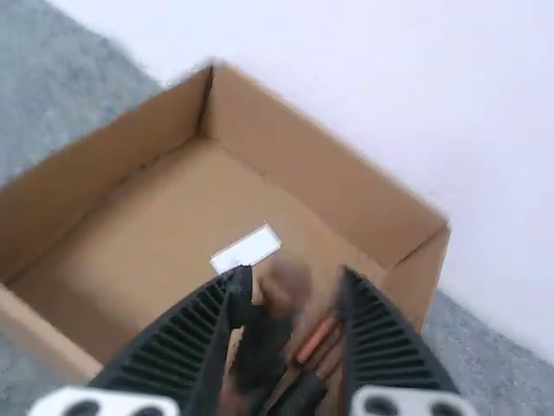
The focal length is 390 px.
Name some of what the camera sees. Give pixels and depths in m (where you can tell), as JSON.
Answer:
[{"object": "white wall", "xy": [415, 87], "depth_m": 0.236}, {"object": "brown cardboard box", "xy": [338, 185], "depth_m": 0.270}, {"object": "blurred dark-sleeved bolt", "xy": [260, 339]}]

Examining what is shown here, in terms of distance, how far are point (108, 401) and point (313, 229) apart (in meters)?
0.228

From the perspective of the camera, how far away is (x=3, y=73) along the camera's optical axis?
10.48 inches

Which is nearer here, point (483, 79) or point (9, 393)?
point (9, 393)

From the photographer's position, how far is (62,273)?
0.211 metres

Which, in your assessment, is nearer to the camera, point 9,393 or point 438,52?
point 9,393

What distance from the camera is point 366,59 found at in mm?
239

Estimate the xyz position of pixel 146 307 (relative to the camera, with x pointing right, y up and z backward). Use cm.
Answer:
(-7.7, -5.5, -21.8)

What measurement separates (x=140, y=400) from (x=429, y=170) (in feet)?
0.778

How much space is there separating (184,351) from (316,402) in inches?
5.75

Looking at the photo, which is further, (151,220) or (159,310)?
(151,220)

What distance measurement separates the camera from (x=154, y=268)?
0.231m

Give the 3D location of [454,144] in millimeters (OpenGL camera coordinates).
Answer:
(106, 40, -246)

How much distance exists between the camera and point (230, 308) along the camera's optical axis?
0.384 feet

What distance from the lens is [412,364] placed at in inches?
3.37

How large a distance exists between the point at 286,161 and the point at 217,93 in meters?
0.067

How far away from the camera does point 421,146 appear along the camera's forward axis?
256 mm

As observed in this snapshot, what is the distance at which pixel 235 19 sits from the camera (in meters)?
0.262
